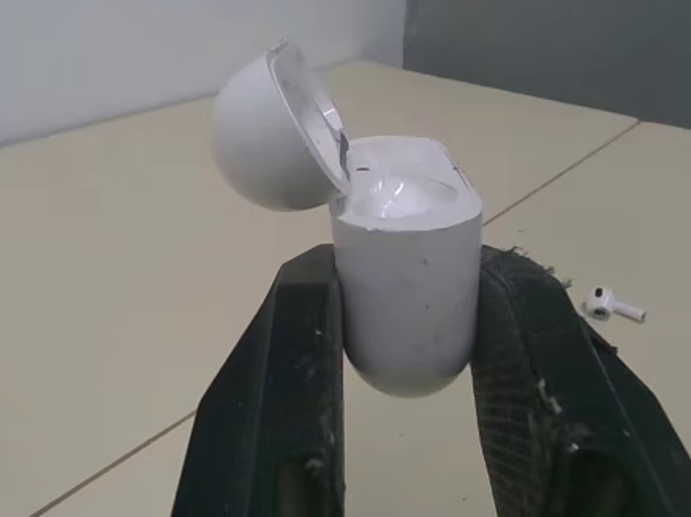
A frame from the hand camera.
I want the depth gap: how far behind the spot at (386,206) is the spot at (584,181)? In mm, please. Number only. 413
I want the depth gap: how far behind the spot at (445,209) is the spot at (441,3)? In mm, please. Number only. 779
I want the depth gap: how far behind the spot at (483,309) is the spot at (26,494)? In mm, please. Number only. 152
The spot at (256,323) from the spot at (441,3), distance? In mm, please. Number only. 876
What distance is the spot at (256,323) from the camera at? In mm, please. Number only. 74
